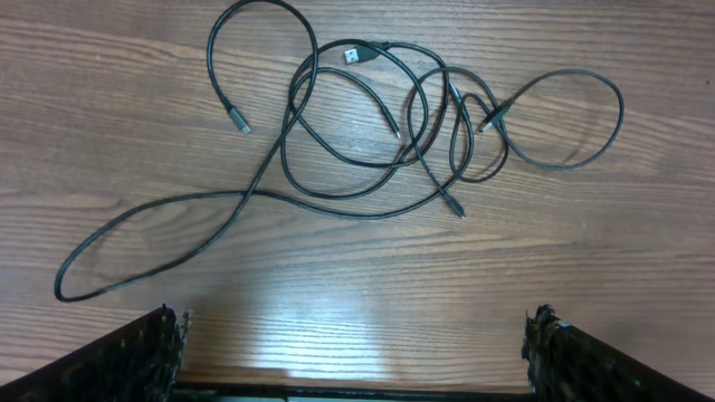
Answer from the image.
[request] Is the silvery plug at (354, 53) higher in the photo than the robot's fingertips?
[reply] yes
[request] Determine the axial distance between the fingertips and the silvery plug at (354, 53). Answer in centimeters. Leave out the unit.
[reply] 32.6
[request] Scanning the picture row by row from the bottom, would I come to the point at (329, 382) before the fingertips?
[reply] yes
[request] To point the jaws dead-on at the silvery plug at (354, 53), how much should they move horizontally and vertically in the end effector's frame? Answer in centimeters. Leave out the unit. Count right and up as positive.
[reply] [-0.5, 4.6]
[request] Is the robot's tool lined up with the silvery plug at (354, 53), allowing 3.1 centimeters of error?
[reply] no
